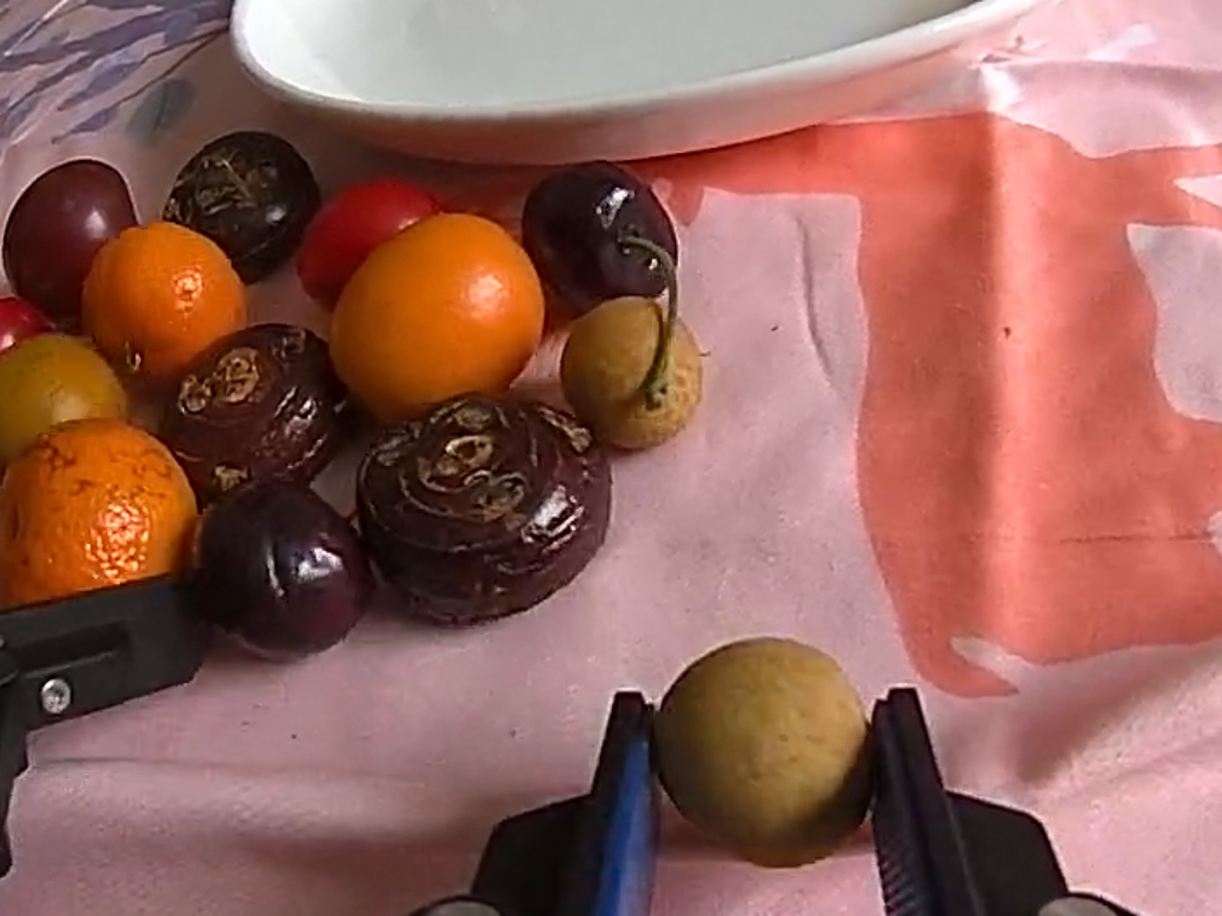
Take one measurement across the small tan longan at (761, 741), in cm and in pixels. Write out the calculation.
True size ≈ 2.6 cm
Endpoints: (756, 638), (768, 868)
Size in the image = √((768 - 756)² + (868 - 638)²) = 230 px
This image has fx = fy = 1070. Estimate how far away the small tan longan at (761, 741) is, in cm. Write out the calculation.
Distance from the camera = focal length × true size / size in the image = 1070 × 2.6 / 230 = 12.1 cm
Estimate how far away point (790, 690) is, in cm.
11.4
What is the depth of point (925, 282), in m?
0.200
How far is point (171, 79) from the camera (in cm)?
30.8
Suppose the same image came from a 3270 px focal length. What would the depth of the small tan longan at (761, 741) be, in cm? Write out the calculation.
Distance from the camera = focal length × true size / size in the image = 3270 × 2.6 / 230 = 37.0 cm
